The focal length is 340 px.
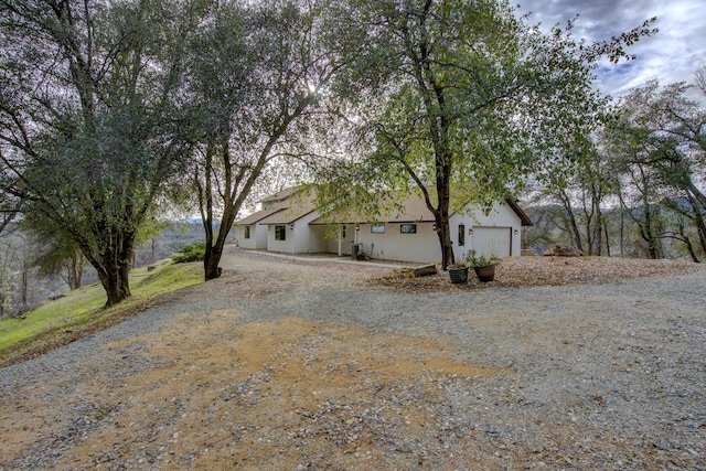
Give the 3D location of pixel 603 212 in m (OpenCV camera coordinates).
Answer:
(16.96, -1.57, 23.30)

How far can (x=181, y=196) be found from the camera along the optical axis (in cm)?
987

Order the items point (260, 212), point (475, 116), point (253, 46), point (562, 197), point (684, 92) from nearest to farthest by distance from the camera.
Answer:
point (475, 116)
point (253, 46)
point (684, 92)
point (562, 197)
point (260, 212)

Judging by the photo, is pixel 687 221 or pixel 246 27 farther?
pixel 687 221

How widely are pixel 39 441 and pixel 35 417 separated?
68 cm

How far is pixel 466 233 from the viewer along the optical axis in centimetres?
1806

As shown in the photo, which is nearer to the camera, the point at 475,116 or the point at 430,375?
the point at 430,375

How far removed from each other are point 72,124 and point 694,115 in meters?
24.7

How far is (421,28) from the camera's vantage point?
8438mm

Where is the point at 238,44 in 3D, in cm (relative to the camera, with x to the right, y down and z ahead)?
(-286, -479, 865)

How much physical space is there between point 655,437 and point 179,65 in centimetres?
1086

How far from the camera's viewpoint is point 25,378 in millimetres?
5000

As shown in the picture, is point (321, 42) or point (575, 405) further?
point (321, 42)

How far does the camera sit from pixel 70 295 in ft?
73.7

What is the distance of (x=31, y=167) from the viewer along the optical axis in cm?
788

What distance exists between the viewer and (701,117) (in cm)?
1634

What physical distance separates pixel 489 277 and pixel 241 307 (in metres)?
6.78

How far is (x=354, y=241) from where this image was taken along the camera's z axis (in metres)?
21.8

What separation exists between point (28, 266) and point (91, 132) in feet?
89.3

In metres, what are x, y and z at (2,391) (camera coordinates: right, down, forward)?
(-4.64, 2.06, 4.57)

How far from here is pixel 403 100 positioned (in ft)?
27.7

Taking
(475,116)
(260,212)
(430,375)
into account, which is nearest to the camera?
(430,375)

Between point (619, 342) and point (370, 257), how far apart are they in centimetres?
1592
